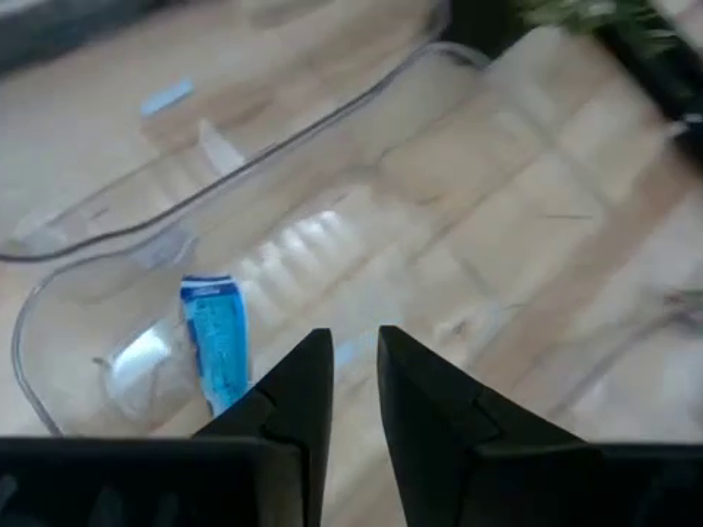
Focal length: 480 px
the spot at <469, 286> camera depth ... 33 centimetres
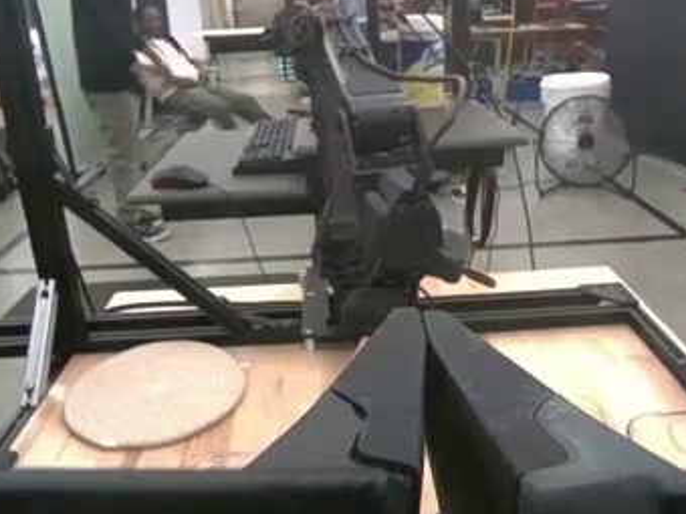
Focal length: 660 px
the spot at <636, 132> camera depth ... 429 centimetres
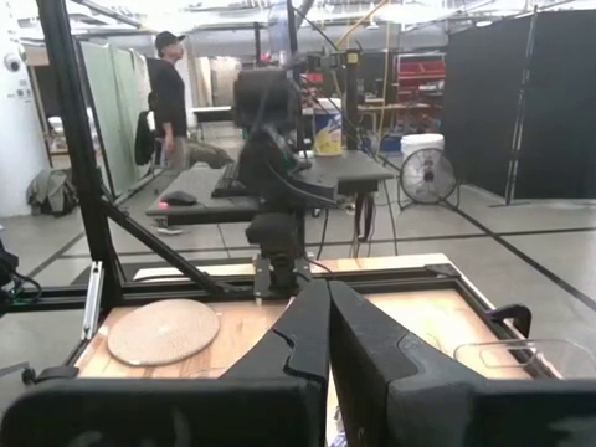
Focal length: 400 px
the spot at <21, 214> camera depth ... 408 centimetres
